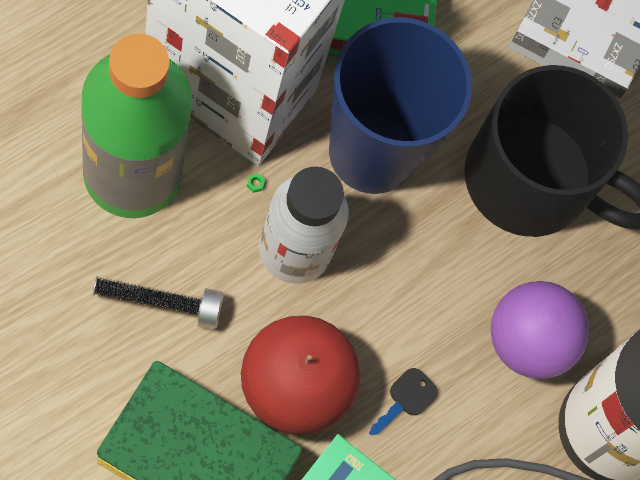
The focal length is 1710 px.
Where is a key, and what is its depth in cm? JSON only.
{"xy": [408, 397], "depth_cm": 99.6}
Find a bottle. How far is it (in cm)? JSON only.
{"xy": [135, 128], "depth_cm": 89.4}
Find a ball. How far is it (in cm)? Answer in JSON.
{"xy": [539, 329], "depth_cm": 96.5}
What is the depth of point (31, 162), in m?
1.015
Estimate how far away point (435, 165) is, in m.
1.047
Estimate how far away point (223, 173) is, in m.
1.028
